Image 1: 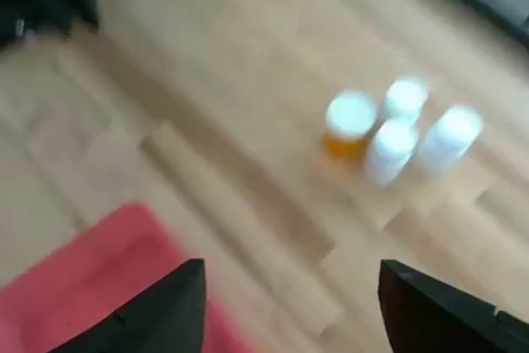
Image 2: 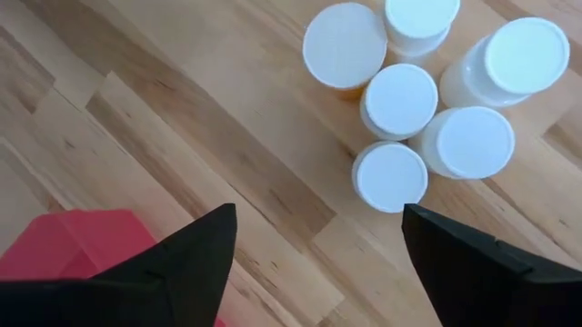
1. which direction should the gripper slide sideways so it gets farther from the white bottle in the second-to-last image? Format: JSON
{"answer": "left"}
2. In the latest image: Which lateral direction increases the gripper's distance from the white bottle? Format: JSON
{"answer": "left"}
